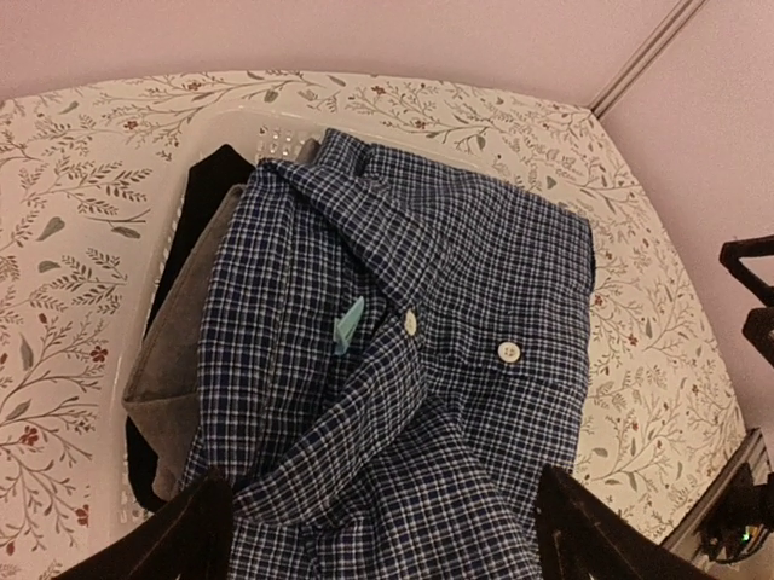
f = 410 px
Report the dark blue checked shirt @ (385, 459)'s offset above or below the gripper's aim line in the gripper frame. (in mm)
The gripper should go 60 mm down.
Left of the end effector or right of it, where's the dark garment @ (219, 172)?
Left for the dark garment @ (219, 172).
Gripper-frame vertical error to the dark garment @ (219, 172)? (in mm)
Shift 49 mm up to line up.
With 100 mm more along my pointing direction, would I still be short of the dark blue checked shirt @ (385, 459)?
No.
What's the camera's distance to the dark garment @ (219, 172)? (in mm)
Maybe 234 mm.
